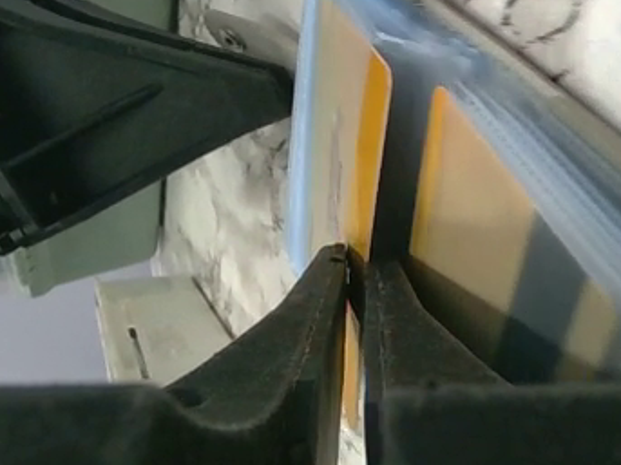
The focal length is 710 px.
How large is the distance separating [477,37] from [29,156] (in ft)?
0.471

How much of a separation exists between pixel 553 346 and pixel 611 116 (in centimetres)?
3.3

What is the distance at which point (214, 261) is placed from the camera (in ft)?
1.330

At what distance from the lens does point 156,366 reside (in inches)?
13.68

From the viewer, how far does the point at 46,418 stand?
0.123 feet

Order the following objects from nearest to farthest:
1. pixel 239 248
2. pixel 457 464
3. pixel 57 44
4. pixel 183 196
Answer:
1. pixel 457 464
2. pixel 57 44
3. pixel 239 248
4. pixel 183 196

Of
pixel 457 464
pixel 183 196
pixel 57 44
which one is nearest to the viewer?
pixel 457 464

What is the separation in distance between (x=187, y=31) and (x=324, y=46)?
25.1 cm

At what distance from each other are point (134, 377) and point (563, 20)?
0.918 ft

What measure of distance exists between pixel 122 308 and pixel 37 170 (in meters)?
0.222

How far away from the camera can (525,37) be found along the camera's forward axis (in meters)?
0.109

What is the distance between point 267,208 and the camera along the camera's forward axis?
0.279 meters

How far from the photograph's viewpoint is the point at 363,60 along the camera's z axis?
0.136 m

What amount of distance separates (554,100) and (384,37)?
39mm

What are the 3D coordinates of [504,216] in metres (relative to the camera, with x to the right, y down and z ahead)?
(0.029, -0.002, 0.105)

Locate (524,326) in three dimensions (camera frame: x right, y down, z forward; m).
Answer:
(0.031, 0.014, 0.103)

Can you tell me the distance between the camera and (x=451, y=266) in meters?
0.123

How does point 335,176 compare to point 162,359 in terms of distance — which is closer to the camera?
point 335,176

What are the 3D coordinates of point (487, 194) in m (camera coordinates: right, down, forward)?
(0.028, -0.006, 0.109)

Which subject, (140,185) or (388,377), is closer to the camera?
(388,377)

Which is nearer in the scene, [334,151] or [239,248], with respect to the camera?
[334,151]

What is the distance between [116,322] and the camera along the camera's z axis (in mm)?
403

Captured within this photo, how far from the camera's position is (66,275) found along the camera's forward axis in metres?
0.618
